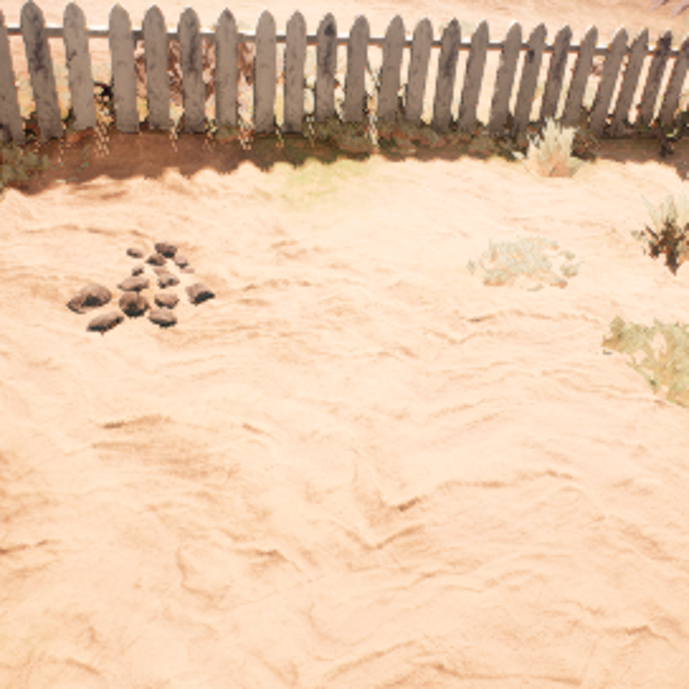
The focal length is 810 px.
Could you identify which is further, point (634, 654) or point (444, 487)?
point (444, 487)

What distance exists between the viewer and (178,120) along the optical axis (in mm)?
6260

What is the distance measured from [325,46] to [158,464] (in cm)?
386

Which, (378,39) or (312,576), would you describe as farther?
(378,39)

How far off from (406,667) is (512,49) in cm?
539

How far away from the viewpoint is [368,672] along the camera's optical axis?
2726mm

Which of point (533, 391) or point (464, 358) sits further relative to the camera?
point (464, 358)

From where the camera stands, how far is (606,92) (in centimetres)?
712

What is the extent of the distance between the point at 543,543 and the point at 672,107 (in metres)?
5.69

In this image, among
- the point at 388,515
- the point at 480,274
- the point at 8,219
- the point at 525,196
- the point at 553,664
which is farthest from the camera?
the point at 525,196

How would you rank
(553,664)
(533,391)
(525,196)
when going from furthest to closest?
1. (525,196)
2. (533,391)
3. (553,664)

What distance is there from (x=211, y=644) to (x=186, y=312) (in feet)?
7.35

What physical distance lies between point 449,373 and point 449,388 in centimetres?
10

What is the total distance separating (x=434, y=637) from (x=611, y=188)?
451 centimetres

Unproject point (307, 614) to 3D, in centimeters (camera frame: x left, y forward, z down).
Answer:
(13, 298, 102)

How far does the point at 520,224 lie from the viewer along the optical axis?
18.1 ft

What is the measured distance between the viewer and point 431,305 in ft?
15.1

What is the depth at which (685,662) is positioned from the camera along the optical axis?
2.65 meters

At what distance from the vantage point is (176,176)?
580 cm

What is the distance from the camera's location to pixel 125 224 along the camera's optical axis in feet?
17.6

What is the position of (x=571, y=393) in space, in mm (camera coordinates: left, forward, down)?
(-1124, 3896, 256)

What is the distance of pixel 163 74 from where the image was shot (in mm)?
6016

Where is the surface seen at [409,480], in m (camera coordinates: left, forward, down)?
(-0.30, 3.50, 0.61)
